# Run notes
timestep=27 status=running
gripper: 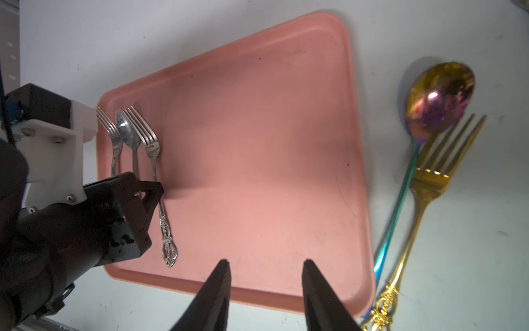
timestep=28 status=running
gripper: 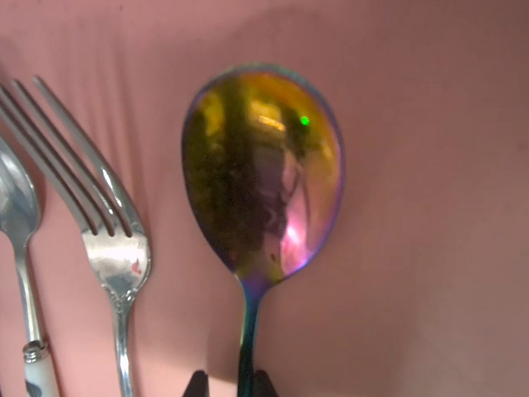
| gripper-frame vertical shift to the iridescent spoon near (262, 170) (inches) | up 2.6 |
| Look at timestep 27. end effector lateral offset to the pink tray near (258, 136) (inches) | left 0.4 |
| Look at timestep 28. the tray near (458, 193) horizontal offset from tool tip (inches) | right 2.1 |
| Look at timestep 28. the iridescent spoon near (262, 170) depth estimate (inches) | 2.8 |
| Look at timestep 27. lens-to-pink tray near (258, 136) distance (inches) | 8.2 |
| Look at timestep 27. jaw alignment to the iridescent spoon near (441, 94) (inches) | right 5.2, up 2.7 |
